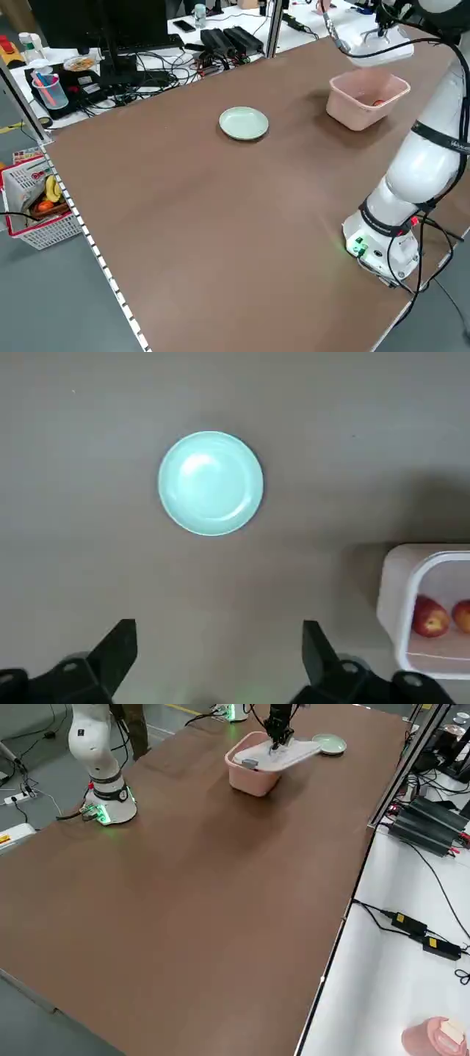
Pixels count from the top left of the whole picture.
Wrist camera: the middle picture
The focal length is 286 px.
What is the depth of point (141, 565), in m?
0.611
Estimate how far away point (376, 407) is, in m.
0.536
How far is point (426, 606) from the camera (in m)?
0.572
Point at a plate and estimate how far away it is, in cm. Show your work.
Position in the image: (211, 482)
Endpoints: (173, 446), (248, 521)
Apparent span = sqrt((248 - 173)**2 + (521 - 446)**2) = 106 px
Actual span ~ 20.3 cm
Distance from the camera = focal length * actual span / apparent span = 286 * 20.3 / 106 = 54.8 cm
